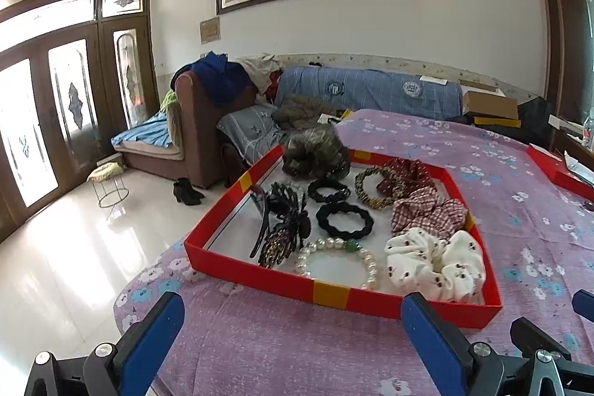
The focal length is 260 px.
The checked scrunchie at pixel <424, 212> is the target. Which way does the red tray at pixel <253, 275> have to move in the image to reach it, right or left?
right
To bring the grey-brown hairpiece to the white scrunchie at pixel <437, 266>, is the motion to the right or to the left in the image?
right
With the red tray at pixel <253, 275> as the fixed target, is the checked scrunchie at pixel <424, 212> moved down or up in the image?
down
